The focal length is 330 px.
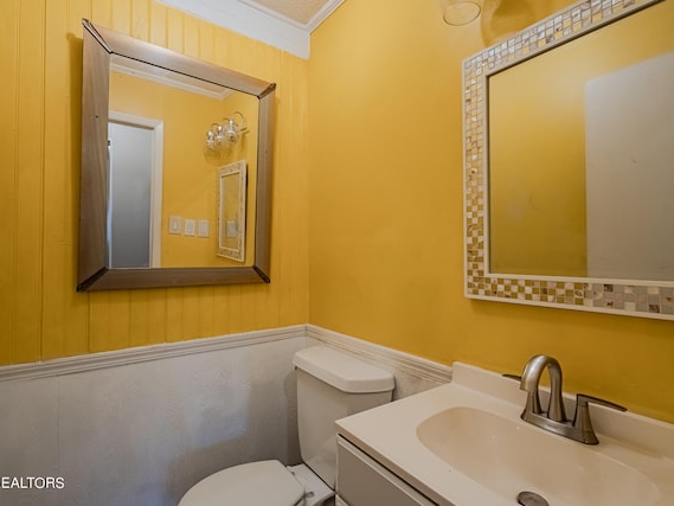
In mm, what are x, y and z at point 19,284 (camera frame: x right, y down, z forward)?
(-977, 98, 1005)

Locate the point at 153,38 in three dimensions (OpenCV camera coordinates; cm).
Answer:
(-69, -80, 123)

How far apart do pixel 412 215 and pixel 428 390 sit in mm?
560

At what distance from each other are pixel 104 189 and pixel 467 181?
1174 millimetres

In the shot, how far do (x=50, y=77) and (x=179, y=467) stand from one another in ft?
4.74

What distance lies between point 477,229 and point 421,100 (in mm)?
486

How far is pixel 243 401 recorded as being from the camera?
1413mm

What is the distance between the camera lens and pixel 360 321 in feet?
4.32

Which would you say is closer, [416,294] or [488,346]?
[488,346]

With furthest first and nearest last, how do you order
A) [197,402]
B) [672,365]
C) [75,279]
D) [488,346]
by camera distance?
[197,402]
[75,279]
[488,346]
[672,365]

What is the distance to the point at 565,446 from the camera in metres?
0.69

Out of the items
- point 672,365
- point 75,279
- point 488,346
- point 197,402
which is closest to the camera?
point 672,365

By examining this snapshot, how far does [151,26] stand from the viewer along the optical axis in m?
1.22

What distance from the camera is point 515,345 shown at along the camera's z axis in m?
0.86

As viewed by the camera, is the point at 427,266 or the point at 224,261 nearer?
the point at 427,266

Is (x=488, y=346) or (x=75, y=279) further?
(x=75, y=279)

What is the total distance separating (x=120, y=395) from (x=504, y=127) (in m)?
1.51

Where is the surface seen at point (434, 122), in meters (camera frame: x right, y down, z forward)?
(0.31, -0.42, 1.05)

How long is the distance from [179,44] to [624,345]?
5.55 feet

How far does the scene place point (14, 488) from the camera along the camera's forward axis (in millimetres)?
987

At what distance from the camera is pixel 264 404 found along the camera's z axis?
1467mm

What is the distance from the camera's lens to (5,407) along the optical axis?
38.6 inches

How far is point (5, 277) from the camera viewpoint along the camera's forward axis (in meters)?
0.99
